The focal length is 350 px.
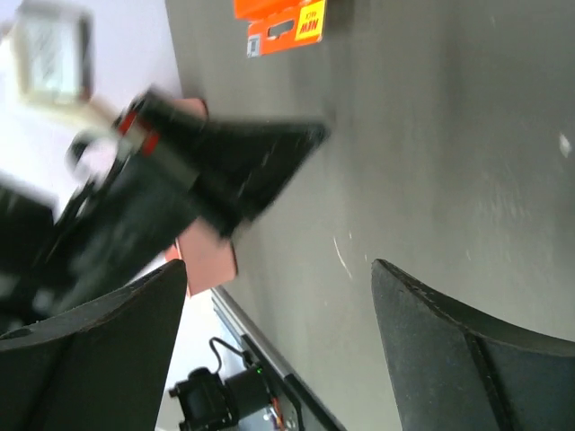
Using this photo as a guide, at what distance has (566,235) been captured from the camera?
140 mm

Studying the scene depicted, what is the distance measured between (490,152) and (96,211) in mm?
212

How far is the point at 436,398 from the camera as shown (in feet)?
0.288

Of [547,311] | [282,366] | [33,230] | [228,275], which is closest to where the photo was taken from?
[547,311]

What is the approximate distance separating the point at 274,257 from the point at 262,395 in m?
0.242

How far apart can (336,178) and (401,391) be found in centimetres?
17.8

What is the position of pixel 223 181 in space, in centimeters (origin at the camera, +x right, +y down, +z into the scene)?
(-3.9, -2.3, 21.7)

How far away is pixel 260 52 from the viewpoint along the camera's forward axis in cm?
25.2

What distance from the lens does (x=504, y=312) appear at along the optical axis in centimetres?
17.2

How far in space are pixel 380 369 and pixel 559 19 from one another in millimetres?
248

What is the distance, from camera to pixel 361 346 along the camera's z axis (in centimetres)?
29.7

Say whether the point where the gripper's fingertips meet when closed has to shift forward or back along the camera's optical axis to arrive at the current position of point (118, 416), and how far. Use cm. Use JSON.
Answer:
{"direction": "back", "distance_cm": 6.1}

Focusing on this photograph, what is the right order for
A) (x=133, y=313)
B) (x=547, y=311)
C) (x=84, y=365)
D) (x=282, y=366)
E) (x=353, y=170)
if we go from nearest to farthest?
(x=84, y=365) < (x=133, y=313) < (x=547, y=311) < (x=353, y=170) < (x=282, y=366)

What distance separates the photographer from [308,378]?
1.373 ft

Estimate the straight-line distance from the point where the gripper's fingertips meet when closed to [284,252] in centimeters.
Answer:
24.0

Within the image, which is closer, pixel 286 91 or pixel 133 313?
pixel 133 313

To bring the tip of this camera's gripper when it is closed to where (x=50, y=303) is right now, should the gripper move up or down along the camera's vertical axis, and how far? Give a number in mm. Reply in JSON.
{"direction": "down", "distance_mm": 31}

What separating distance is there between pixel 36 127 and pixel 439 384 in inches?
28.01

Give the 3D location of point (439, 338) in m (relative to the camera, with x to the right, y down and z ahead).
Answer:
(0.037, 0.030, 0.086)

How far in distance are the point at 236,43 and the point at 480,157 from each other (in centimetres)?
29.3

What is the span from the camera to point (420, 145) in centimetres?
19.3

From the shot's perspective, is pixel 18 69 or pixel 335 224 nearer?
pixel 18 69

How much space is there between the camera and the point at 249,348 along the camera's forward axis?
0.576 metres

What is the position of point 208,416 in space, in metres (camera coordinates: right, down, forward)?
(-0.105, 0.266, 0.469)

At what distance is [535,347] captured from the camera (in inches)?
2.48

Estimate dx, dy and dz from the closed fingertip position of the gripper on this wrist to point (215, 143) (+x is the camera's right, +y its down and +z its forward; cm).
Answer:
(-4.0, -6.6, 6.5)

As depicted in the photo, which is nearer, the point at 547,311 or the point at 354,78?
the point at 547,311
